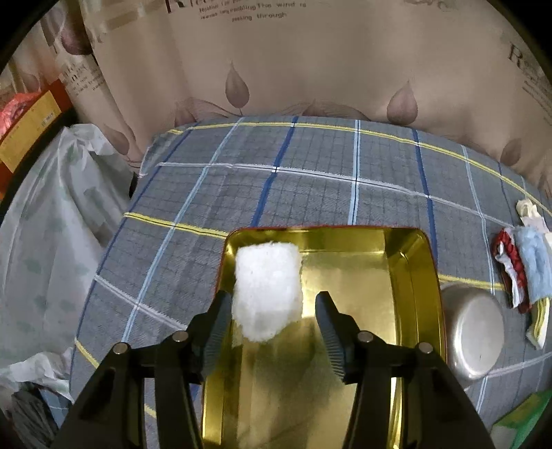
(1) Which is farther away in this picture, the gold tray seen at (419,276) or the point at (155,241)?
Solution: the point at (155,241)
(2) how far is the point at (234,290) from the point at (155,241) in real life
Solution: 14.6 cm
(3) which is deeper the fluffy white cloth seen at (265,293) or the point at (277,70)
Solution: the point at (277,70)
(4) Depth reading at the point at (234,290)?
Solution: 16.3 cm
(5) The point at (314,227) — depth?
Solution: 16.8 cm
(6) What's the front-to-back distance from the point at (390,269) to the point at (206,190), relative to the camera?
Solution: 8.8 cm
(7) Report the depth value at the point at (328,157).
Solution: 26.5 cm
